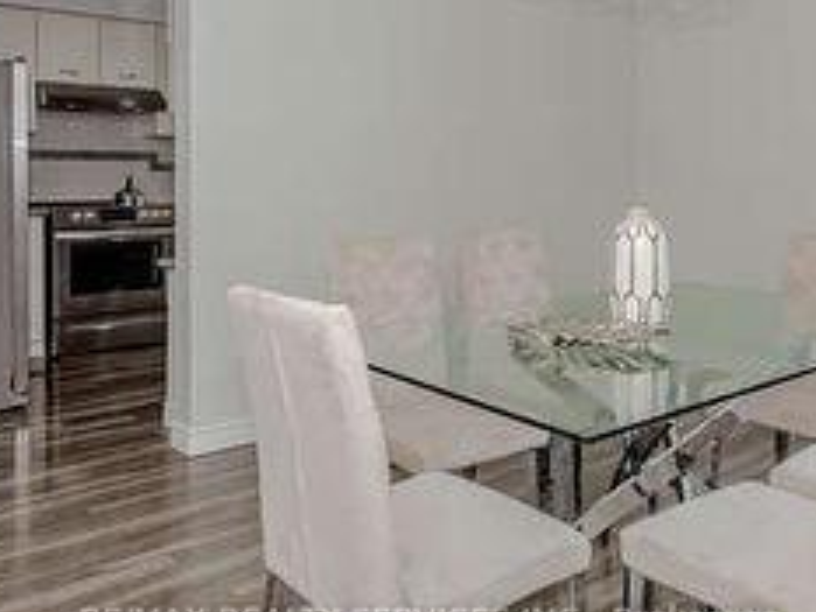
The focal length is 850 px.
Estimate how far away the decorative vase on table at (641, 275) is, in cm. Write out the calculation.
Edges: (645, 206), (640, 329)
Real size ≈ 34.0 cm
Size in pixels = sqrt((645 - 640)^2 + (329 - 206)^2) = 123 px
Distance from the camera = focal length * real size / size in pixels = 850 * 34.0 / 123 = 235.0 cm
